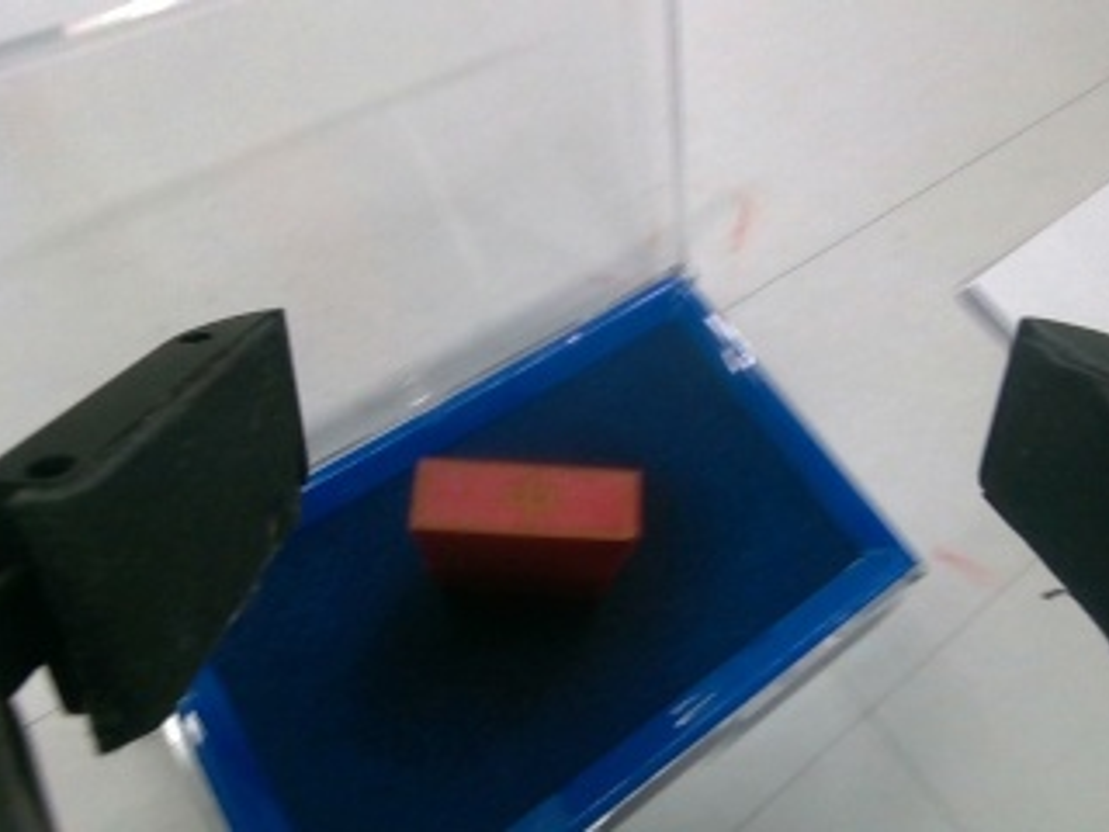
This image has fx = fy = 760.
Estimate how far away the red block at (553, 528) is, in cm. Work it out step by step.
Real size ≈ 3.4 cm
Endpoints: (409, 520), (638, 533)
Apparent size = √((638 − 409)² + (533 − 520)²) = 229 px
Distance = focal length × real size ÷ apparent size = 760 × 3.4 ÷ 229 = 11.3 cm
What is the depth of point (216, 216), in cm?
18.8
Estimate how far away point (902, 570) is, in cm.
15.1
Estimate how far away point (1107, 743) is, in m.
0.157
